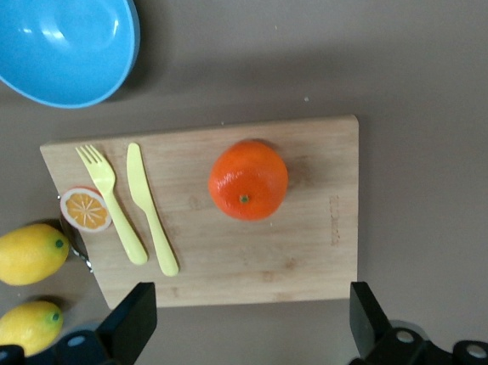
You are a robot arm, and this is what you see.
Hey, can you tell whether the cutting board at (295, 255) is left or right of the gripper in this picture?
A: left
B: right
B: right
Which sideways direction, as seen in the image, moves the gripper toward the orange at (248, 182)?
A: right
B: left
B: left
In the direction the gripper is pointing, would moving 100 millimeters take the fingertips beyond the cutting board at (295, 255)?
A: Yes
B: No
B: No
